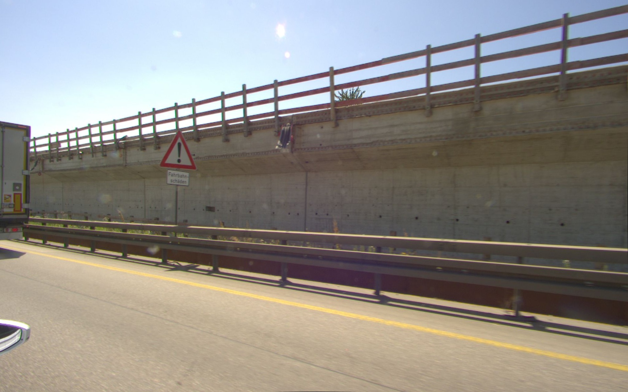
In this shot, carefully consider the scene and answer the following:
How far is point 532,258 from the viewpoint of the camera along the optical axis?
13.7ft

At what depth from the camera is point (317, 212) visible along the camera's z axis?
36.8 feet

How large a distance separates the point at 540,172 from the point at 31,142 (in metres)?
14.8

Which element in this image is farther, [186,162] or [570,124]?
[186,162]

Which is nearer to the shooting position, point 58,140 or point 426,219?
point 426,219

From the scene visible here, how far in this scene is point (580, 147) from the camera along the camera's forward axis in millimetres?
7063

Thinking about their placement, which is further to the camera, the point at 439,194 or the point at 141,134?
the point at 141,134

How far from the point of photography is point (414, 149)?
862cm

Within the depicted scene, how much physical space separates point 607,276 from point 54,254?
13.8 metres

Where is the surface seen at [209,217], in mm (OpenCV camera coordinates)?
(-4663, 665, 14238)

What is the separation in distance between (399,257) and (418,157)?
2715mm

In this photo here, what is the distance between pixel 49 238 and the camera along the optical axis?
12.7 m

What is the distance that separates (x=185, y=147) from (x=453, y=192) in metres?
7.47

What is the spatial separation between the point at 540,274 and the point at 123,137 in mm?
17180

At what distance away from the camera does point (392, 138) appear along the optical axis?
871cm

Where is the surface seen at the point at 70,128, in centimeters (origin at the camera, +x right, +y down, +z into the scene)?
(-1407, -408, 1853)

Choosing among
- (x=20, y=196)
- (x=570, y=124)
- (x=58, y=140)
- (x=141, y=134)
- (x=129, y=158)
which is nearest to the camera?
(x=570, y=124)

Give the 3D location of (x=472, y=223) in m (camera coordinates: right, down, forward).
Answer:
(4.30, 0.57, 8.72)

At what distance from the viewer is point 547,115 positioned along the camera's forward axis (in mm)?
6963

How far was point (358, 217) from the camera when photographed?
10.4 metres

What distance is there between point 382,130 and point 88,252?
31.9 feet

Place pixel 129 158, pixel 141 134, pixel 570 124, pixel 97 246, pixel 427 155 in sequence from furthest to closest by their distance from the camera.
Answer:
pixel 129 158, pixel 141 134, pixel 97 246, pixel 427 155, pixel 570 124

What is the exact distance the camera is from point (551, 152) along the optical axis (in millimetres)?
7432
